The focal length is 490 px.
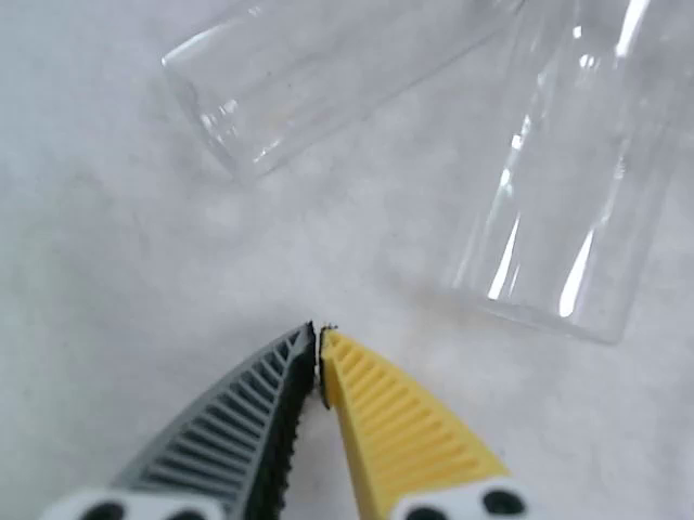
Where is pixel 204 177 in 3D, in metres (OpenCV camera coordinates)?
(-0.046, -0.027, 0.156)

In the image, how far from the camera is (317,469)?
5.45 inches

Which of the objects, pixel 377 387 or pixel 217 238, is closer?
pixel 377 387

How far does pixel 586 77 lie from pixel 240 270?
0.113 metres

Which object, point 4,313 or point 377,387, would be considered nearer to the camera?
point 377,387

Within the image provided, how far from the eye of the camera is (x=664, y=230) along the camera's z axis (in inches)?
4.96

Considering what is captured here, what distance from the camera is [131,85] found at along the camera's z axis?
0.545ft

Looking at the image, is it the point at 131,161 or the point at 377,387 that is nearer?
the point at 377,387

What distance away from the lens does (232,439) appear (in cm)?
9.1

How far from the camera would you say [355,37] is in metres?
0.150

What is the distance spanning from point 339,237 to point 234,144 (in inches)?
1.82

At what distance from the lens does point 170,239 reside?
0.156 m

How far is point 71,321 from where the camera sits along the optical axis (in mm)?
161

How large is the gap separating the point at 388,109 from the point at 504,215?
0.046m

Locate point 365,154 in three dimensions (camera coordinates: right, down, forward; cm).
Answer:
(0.5, -3.2, 14.6)

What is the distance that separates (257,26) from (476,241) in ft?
0.321

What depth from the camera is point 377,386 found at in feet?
0.350

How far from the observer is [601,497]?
0.399 feet

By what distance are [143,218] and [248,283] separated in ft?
0.141

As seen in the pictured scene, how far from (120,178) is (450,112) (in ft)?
0.355

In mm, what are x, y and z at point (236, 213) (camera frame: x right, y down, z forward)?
(-35, -15, 152)
